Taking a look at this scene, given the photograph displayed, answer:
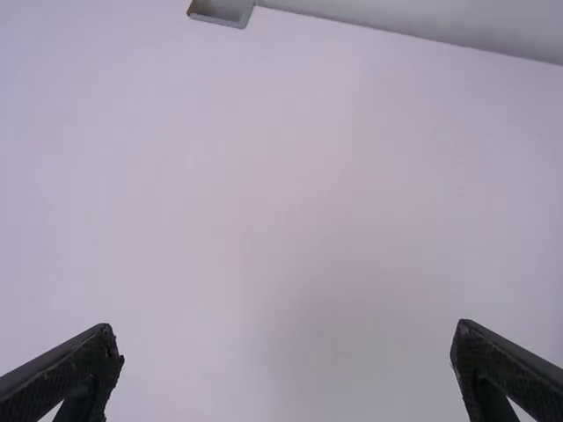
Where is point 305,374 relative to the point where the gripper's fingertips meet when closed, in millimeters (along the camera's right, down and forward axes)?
(16, 81, 155)

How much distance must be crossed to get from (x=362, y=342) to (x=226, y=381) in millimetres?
104

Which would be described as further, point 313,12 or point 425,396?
point 313,12

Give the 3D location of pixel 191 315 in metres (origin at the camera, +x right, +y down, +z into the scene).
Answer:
(-0.070, 0.077, 0.266)

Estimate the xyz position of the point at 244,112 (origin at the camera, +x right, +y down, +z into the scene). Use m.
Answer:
(-0.034, -0.093, 0.312)

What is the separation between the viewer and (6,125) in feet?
1.061

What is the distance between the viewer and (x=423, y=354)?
0.815 feet

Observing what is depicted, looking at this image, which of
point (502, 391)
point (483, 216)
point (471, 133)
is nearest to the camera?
point (502, 391)

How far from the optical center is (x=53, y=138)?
31.6cm

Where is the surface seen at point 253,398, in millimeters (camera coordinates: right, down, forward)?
(-21, 132, 247)

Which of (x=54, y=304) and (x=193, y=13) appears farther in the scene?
(x=193, y=13)

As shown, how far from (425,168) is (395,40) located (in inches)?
5.23

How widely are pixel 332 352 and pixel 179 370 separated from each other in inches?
4.50

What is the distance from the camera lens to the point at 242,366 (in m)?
0.254

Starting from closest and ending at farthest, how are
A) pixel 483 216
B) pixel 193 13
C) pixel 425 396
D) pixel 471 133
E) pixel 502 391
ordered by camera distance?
pixel 502 391
pixel 425 396
pixel 483 216
pixel 471 133
pixel 193 13

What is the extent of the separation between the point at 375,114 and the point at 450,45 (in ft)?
0.345

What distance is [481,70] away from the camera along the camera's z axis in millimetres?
311

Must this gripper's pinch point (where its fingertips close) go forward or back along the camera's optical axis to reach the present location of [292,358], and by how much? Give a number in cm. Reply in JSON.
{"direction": "forward", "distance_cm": 15.8}

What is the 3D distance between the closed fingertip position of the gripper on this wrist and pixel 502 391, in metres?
0.051

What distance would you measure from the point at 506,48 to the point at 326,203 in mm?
239

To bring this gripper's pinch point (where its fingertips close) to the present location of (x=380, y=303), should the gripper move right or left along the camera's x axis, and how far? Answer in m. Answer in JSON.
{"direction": "right", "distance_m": 0.073}

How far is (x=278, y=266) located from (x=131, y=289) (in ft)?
0.389

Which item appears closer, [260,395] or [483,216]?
[260,395]

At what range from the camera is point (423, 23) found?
334mm

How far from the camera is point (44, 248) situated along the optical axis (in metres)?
0.288

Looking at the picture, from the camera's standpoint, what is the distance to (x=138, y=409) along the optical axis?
250mm

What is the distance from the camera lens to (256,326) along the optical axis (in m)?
0.261
